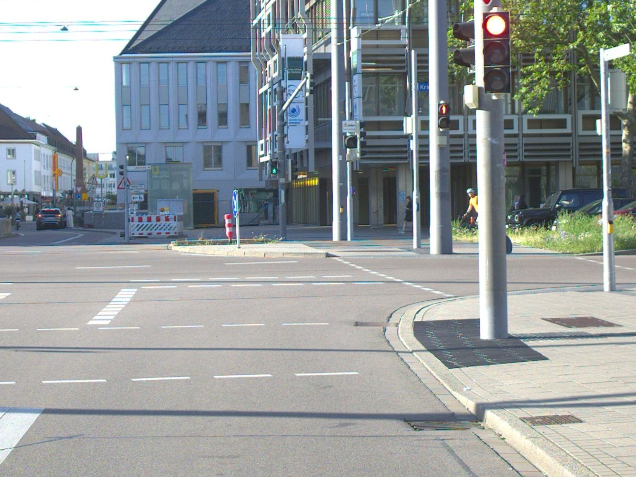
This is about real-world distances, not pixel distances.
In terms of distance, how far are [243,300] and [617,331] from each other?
705 cm

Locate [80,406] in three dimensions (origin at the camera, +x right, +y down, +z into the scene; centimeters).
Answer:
(-170, 120, 1130)

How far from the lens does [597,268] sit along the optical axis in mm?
30282

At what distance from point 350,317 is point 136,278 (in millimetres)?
9664

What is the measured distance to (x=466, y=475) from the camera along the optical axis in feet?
28.3

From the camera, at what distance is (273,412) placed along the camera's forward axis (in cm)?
1099

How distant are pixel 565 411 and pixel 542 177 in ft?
215

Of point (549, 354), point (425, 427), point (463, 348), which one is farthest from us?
point (463, 348)

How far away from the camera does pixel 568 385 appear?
1214 cm

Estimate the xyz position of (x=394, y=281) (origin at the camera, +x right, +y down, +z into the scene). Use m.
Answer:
(1.29, 0.71, 26.66)

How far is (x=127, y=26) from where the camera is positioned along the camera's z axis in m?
38.2

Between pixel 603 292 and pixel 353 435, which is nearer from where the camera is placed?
pixel 353 435

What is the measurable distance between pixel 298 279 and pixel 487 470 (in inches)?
734

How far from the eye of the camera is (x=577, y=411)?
10529 mm

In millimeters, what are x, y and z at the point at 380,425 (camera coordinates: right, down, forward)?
(414, 1236, 10496)

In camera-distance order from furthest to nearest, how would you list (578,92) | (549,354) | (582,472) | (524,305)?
1. (578,92)
2. (524,305)
3. (549,354)
4. (582,472)

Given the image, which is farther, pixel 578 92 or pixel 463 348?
pixel 578 92

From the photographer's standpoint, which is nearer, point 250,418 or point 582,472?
point 582,472

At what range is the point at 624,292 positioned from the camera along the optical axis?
920 inches

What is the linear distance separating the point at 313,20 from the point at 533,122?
1141cm

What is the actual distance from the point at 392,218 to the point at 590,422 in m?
69.4

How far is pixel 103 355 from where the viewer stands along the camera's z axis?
1474 centimetres

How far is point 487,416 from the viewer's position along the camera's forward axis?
10975 millimetres
